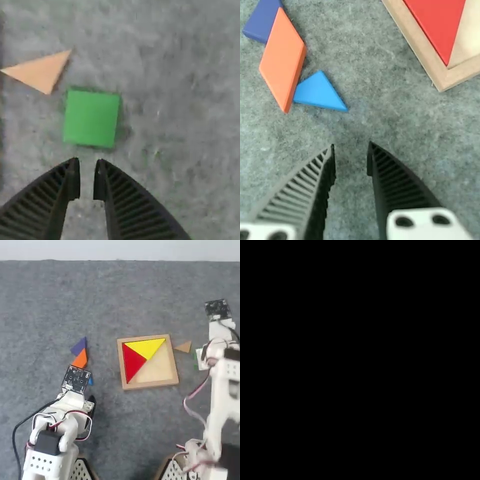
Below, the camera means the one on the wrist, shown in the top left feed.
The camera depth at the point at (117, 184) is 110 mm.
The point at (230, 217) and the point at (214, 23) are 147 mm apart.
The segment joining the green square at (92, 117) and the tan triangle at (39, 70) has a length of 48 mm.
The camera depth at the green square at (92, 117) is 179 mm.
Seen from the camera, the tan triangle at (39, 70) lies at a depth of 177 mm.
Straight-line distance, the point at (38, 110) to the point at (21, 140): 23 mm.
